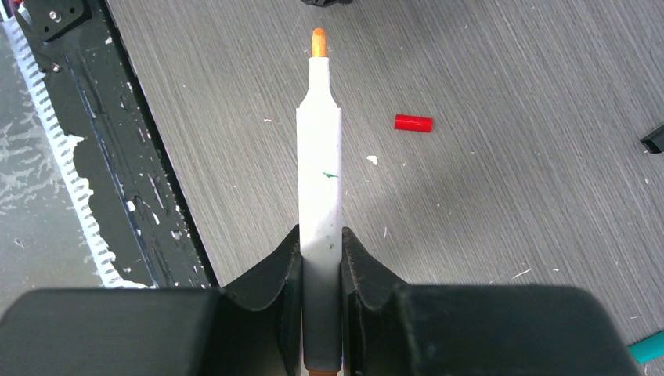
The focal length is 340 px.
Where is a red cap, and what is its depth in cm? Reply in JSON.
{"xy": [406, 121], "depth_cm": 28.0}
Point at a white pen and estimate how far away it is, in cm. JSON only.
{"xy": [319, 113], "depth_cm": 9.2}
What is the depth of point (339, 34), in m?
0.30
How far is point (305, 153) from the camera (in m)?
0.09
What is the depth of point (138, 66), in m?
0.35
